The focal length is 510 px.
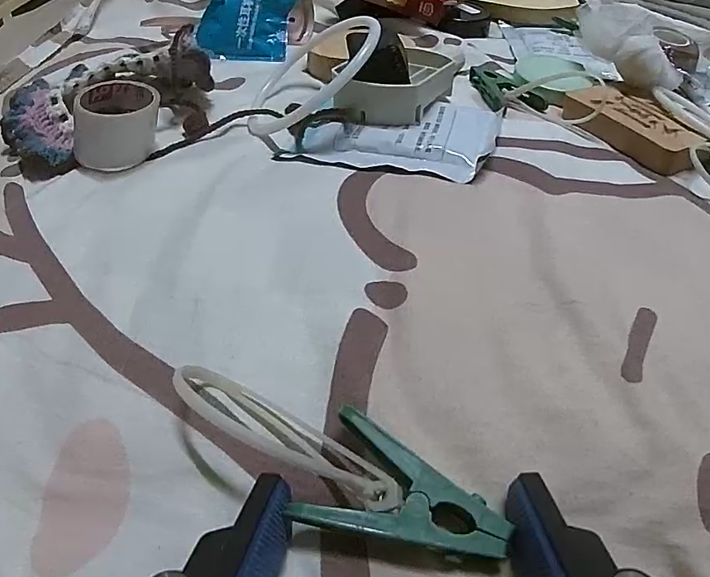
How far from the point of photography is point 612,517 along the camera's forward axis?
103 mm

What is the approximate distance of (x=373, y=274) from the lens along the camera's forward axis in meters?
0.17

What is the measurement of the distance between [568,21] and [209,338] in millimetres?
360

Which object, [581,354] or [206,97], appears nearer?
[581,354]

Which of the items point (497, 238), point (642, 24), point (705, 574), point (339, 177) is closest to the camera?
point (705, 574)

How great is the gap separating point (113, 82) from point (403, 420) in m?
0.22

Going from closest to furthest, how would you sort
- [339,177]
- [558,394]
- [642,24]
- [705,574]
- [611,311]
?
[705,574], [558,394], [611,311], [339,177], [642,24]

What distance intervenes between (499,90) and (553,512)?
0.771 feet

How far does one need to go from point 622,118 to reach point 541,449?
19.1 centimetres

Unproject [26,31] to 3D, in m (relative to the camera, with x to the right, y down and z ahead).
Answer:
(-0.390, -0.317, 0.452)

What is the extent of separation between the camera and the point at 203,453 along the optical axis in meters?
0.12

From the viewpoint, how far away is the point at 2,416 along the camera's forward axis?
12.8 centimetres

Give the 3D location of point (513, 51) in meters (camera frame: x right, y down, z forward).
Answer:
(0.105, -0.167, 0.313)

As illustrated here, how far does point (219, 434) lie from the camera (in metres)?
0.13

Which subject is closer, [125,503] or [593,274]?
[125,503]

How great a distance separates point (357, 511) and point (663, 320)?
117 mm

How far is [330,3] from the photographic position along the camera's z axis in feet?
1.20

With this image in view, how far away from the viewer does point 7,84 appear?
27.8 centimetres

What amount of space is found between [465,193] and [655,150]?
10.5 centimetres

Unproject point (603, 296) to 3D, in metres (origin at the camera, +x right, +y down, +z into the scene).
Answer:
(0.082, 0.001, 0.154)

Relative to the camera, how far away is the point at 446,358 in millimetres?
140

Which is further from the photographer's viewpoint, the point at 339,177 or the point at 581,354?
the point at 339,177

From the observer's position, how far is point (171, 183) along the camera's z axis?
21.2cm
